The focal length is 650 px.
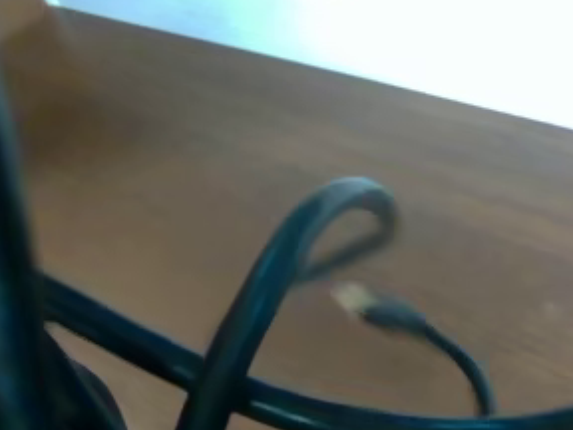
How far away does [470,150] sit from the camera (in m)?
0.603

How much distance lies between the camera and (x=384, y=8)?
2.098 feet

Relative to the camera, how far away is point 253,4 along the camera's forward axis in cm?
76.0

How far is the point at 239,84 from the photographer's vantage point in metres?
0.774

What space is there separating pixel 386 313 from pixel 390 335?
0.72 inches

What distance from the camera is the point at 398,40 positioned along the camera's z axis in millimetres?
656

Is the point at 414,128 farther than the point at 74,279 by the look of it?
Yes

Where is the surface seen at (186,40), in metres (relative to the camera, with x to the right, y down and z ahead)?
(-0.136, -0.236, 0.881)

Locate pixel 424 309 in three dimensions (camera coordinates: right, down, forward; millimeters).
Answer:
(105, 72, 491)

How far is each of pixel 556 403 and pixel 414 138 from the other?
29.7 centimetres

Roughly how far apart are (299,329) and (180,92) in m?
0.397

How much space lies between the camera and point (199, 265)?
22.63 inches

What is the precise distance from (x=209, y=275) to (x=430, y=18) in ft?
1.043

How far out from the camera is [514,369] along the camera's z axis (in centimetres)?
43.9

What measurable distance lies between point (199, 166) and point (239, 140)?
0.174 ft

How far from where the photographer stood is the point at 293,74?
2.496 feet

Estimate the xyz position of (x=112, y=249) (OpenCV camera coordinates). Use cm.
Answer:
(-16.5, 3.3, 61.5)

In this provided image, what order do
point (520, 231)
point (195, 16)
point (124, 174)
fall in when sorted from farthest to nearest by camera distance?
1. point (195, 16)
2. point (124, 174)
3. point (520, 231)

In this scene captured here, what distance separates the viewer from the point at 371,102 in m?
0.690

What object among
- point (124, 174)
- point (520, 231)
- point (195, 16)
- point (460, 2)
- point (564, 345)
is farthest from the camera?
point (195, 16)

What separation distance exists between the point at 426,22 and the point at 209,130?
0.846 ft

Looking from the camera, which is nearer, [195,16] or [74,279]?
[74,279]

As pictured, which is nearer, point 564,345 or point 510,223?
point 564,345
